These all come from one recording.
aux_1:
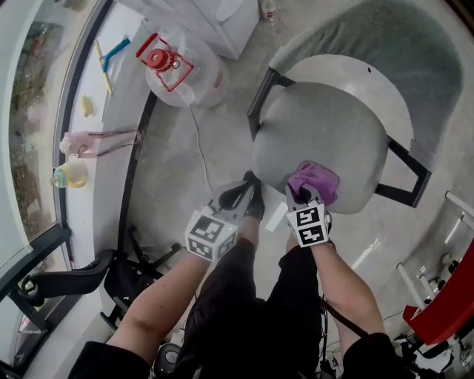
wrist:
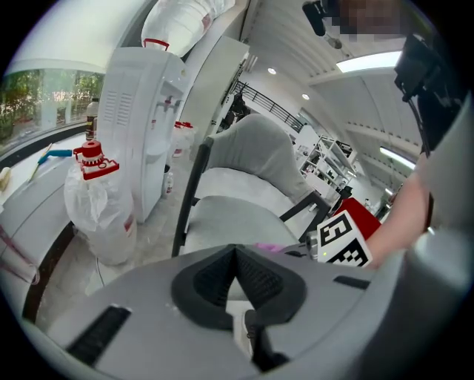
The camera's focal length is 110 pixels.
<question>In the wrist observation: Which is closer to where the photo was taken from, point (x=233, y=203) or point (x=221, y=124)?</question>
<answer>point (x=233, y=203)</answer>
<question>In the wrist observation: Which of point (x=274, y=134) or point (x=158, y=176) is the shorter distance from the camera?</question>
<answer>point (x=274, y=134)</answer>
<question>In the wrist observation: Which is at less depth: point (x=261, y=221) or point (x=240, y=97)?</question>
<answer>point (x=261, y=221)</answer>
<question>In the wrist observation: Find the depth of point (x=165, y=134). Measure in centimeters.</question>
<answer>52.6</answer>
